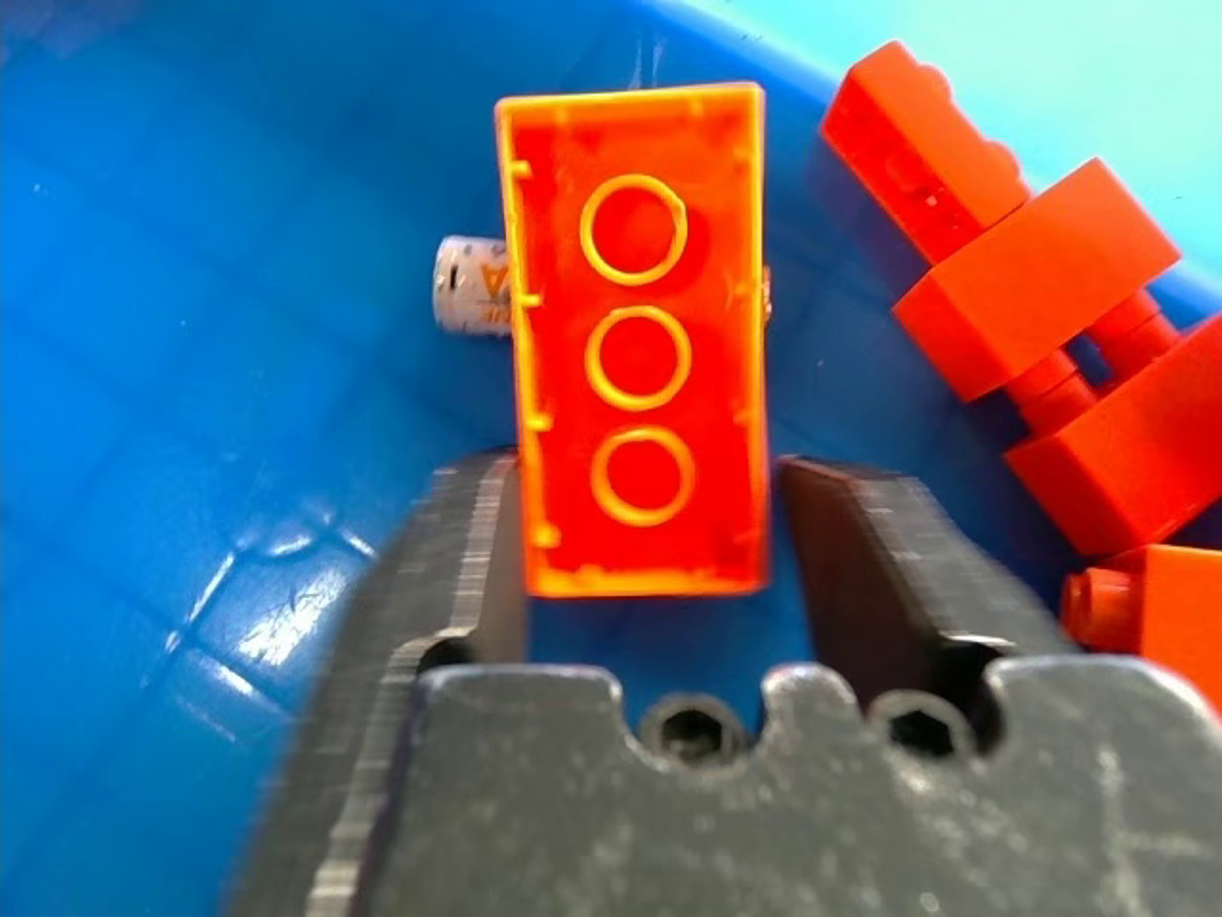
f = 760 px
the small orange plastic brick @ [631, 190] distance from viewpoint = 91 mm.
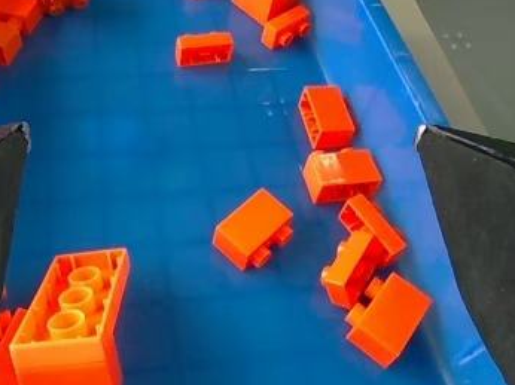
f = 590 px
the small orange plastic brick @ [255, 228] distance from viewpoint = 244 mm.
